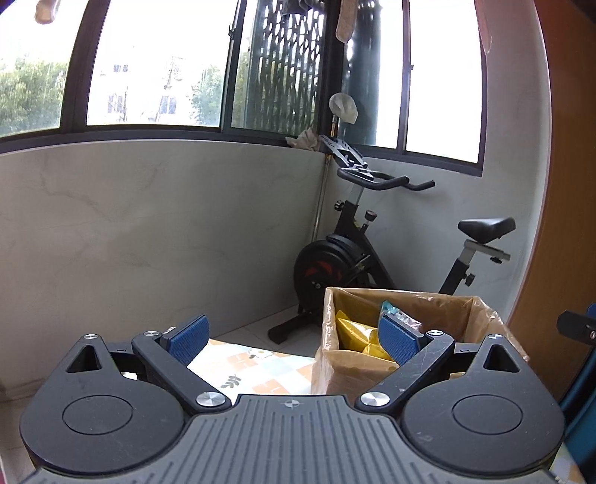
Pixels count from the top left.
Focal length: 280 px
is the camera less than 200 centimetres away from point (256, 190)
Yes
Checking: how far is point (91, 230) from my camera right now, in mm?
822 millimetres
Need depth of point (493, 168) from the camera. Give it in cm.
99.9 centimetres
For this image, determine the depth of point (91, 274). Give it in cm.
85.1 centimetres
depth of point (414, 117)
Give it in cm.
132.2 centimetres
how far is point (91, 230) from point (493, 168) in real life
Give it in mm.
1676 millimetres
